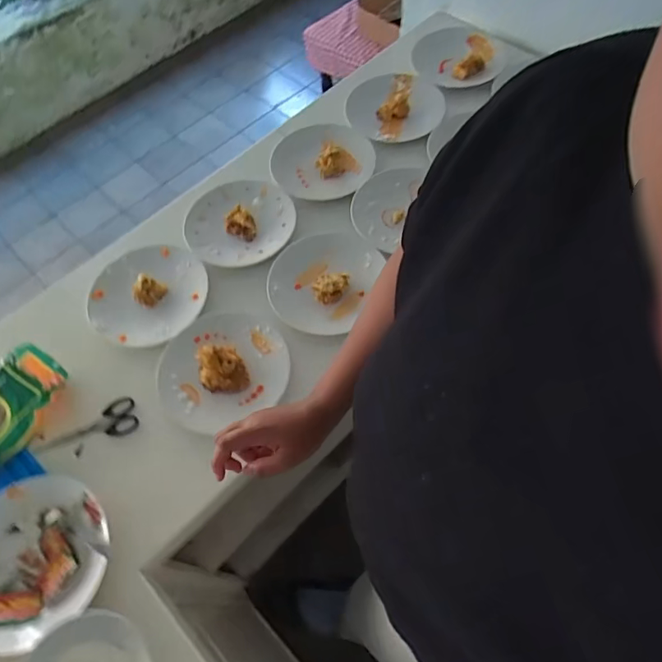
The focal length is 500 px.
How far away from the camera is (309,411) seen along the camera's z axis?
0.54 metres

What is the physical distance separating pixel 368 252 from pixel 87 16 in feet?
7.37

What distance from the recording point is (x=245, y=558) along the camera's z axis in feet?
4.05

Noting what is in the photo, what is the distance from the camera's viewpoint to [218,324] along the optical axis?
816mm

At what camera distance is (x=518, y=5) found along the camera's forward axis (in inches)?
41.12

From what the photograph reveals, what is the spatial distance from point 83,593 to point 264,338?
413 mm

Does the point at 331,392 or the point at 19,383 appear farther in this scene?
the point at 19,383

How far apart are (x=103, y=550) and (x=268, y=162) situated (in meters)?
0.75

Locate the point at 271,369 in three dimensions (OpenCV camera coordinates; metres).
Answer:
(-0.092, 0.059, 0.775)

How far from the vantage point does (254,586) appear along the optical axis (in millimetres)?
1320

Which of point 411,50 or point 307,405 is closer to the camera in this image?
point 307,405

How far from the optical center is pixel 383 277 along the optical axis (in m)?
0.53

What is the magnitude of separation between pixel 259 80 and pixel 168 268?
6.521 feet

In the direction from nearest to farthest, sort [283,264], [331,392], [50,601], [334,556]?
[331,392], [50,601], [283,264], [334,556]

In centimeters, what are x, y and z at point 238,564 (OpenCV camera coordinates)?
(-22.4, 56.6, 122.0)

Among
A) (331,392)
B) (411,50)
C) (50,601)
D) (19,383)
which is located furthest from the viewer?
(411,50)

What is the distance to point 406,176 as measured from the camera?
95.1cm

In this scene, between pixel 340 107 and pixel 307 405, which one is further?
pixel 340 107

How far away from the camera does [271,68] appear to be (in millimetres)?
2533

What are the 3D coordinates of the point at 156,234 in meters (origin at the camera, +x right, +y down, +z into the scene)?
(-0.318, -0.176, 0.916)

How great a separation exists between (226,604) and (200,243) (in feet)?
2.79

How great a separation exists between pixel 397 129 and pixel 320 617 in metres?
1.13

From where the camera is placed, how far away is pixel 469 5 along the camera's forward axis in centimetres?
105.0
